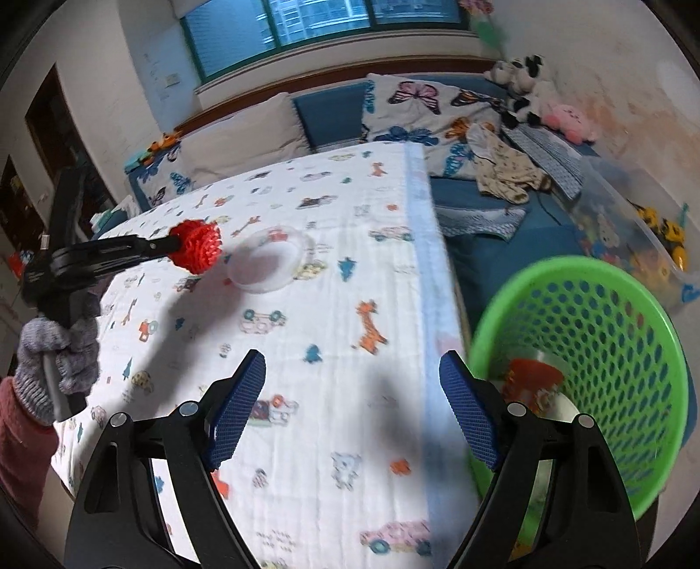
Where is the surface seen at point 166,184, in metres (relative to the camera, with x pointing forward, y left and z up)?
(1.115, 0.993, 0.526)

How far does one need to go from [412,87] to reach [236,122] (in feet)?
2.480

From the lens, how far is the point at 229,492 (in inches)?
5.71

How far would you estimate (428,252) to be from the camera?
264 mm

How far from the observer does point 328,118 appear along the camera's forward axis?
1.043m

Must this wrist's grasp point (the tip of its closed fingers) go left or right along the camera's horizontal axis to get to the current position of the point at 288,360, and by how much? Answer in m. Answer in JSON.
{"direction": "left", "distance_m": 0.055}

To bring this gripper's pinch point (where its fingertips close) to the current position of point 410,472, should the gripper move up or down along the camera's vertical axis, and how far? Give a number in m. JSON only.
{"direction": "down", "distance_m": 0.087}

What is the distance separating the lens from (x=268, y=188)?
0.443m

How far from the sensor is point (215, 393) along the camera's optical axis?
3.17 inches

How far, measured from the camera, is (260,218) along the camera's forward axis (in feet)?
1.238

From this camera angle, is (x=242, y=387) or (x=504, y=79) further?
(x=504, y=79)

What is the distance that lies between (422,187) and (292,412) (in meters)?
0.312

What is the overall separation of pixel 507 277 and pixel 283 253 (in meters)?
0.523

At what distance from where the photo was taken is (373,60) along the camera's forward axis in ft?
3.913

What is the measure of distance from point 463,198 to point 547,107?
57.3 centimetres

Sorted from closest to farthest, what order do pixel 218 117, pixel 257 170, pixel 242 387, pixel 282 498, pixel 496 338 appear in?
pixel 242 387 < pixel 282 498 < pixel 496 338 < pixel 257 170 < pixel 218 117

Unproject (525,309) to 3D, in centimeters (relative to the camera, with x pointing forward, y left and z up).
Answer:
(22.9, -17.3, -2.7)

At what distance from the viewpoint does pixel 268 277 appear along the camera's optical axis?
28.9 cm

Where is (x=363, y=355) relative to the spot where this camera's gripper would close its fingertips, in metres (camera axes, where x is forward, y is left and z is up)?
(0.078, -0.008, -0.020)

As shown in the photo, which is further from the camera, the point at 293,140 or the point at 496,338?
the point at 293,140

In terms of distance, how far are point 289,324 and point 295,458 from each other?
0.393 feet

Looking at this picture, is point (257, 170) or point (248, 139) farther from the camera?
point (248, 139)

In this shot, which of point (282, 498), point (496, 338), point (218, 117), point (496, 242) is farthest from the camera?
point (218, 117)

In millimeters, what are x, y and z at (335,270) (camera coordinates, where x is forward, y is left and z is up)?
(274, 17, 13)

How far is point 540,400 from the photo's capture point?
0.215m

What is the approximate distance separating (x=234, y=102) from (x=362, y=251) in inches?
60.07

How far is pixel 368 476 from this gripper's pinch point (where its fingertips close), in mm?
94
